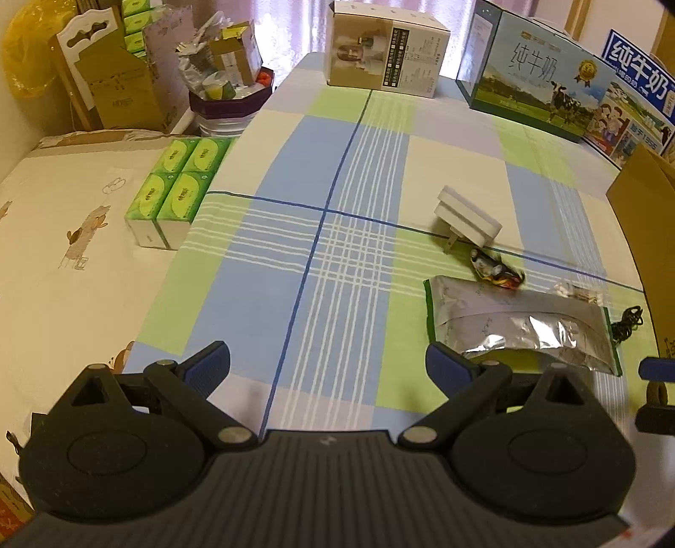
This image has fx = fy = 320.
depth of pixel [218, 82]: 0.79 m
pixel [124, 104] camera range: 0.74 m
more distant of pixel [281, 409] / pixel [211, 288]: pixel [211, 288]
pixel [473, 53] distance from viewpoint: 0.42 m
pixel [160, 67] depth estimate: 0.71 m
pixel [496, 63] depth from viewpoint: 0.38 m
Euclidean distance pixel [218, 82] to pixel [496, 63]: 0.78 m
